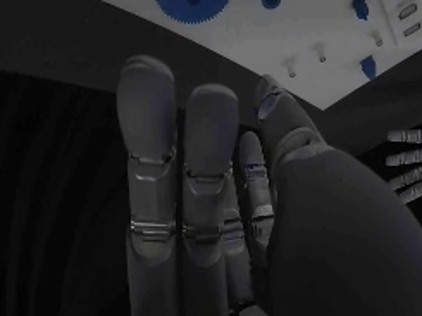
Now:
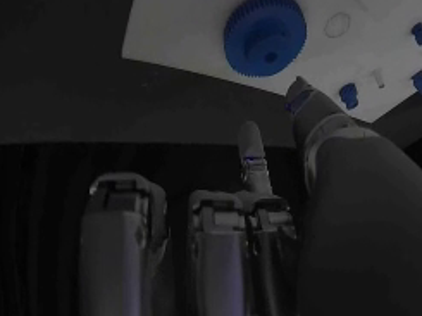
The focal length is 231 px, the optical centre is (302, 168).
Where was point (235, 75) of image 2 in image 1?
[165, 18]
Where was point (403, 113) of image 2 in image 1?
[357, 106]
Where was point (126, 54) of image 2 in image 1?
out of view
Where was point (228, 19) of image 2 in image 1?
out of view
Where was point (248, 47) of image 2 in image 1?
out of view
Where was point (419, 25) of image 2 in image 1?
out of view
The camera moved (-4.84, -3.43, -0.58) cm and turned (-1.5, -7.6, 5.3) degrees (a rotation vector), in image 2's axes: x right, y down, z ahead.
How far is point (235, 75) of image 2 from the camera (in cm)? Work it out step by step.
In image 1: (165, 18)
Lens distortion: too large to triangulate
Depth by eye ~ 18.8 cm
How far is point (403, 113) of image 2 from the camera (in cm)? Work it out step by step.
In image 1: (357, 106)
Lens distortion: too large to triangulate
Depth by eye ~ 45.3 cm
